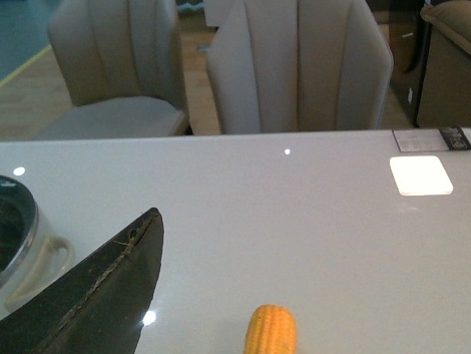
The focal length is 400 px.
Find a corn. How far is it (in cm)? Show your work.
Pixel: (271, 340)
Edges: (246, 338), (297, 338)
Apparent size = 297 - 246 = 51 px
Physical size ≈ 4.9 cm
Distance from the camera = focal length × physical size / apparent size = 400 × 4.9 / 51 = 38.4 cm
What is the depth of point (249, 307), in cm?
46.3
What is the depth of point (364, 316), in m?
0.454
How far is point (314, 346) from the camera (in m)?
0.419
